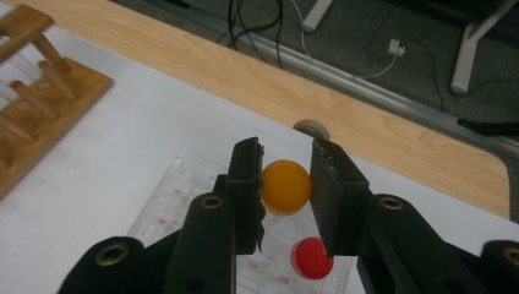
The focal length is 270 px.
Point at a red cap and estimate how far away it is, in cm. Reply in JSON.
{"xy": [312, 265], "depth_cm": 13.4}
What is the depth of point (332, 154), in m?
0.088
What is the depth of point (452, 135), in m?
1.088
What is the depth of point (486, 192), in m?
0.321
